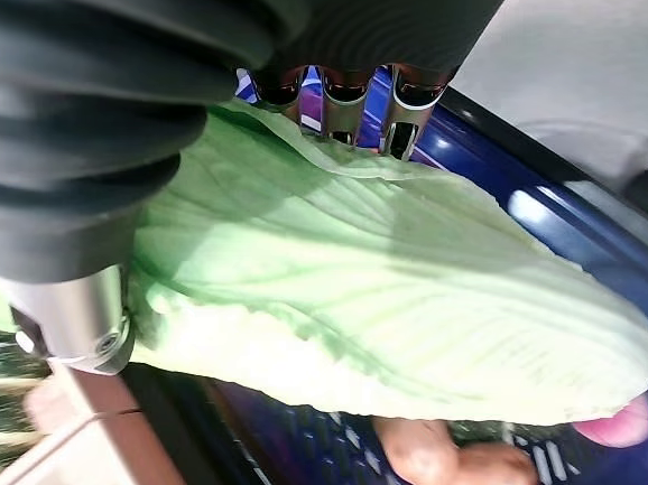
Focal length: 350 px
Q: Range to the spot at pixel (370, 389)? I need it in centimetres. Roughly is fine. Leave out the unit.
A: 9
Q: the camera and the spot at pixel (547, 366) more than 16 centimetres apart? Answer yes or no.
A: No
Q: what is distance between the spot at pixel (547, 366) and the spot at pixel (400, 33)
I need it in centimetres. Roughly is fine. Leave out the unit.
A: 10
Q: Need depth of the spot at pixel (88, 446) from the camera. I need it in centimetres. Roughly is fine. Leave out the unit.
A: 20
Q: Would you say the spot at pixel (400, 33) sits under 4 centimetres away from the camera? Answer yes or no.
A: No
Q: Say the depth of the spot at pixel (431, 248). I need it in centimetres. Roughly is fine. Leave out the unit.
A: 10
